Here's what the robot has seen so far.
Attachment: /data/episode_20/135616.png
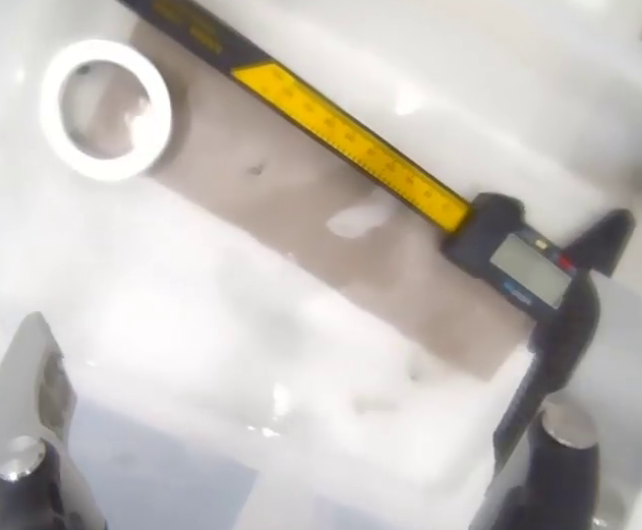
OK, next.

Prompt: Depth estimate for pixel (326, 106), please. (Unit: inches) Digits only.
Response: 7.7

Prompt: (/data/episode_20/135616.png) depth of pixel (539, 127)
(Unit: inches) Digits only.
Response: 8.4

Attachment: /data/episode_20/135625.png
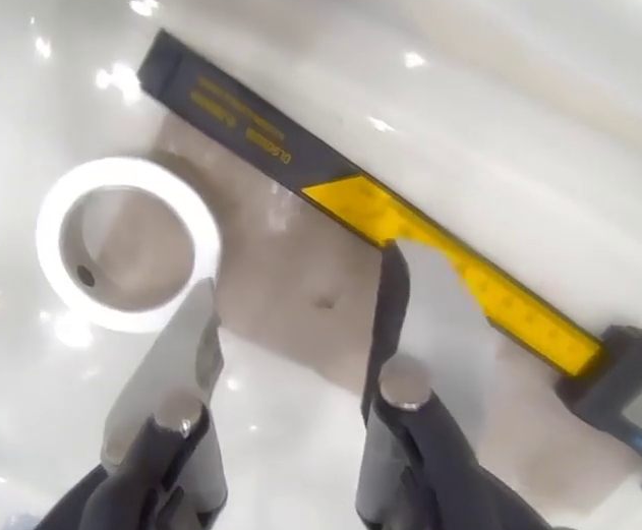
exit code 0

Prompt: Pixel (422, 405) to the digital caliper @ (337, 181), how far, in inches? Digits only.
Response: 2.7

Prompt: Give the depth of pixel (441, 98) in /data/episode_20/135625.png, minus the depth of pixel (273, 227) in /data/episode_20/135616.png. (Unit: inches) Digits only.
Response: -2.9

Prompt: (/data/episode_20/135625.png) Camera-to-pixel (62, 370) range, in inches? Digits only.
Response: 6.2

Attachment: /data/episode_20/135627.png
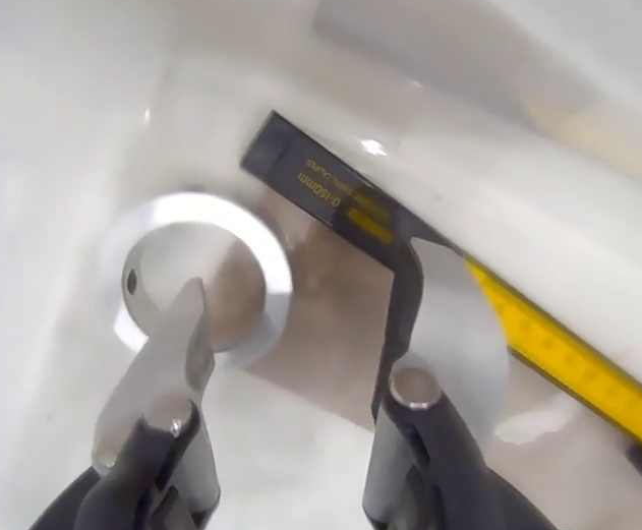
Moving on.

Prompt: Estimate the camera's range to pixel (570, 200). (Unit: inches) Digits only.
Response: 5.6

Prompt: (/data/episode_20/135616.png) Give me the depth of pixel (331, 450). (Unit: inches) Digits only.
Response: 9.5

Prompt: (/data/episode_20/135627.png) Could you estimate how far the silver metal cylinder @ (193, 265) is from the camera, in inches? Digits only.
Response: 5.4

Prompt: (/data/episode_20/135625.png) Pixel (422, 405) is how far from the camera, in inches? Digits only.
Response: 3.4

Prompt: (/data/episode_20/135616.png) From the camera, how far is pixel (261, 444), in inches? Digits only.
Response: 9.4

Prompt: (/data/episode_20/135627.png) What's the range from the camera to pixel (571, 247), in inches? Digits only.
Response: 5.7

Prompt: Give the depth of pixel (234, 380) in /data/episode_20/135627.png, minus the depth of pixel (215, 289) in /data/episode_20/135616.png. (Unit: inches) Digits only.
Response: -2.7

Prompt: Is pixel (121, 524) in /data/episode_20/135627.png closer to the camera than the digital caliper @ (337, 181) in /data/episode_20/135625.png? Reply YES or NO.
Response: YES.

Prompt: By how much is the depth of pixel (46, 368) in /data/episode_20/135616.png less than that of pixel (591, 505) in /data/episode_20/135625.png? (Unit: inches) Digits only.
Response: 3.8

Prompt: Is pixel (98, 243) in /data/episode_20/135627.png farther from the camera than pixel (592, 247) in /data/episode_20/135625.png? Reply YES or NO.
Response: NO.

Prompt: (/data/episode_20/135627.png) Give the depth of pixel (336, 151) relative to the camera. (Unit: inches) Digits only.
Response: 5.2

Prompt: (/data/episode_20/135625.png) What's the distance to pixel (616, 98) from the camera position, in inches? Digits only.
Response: 5.6

